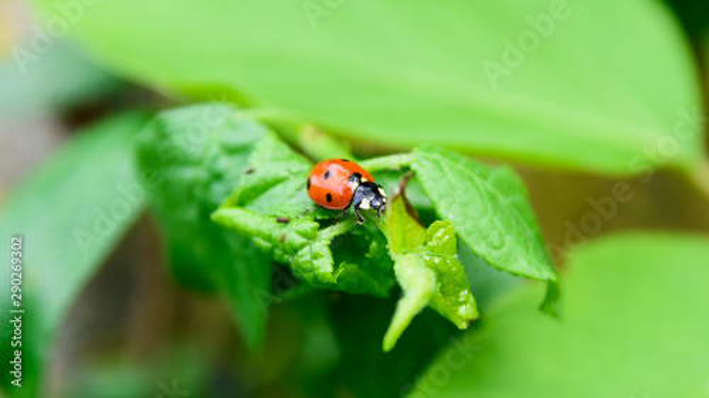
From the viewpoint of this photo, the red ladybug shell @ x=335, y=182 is 0.092 meters away.
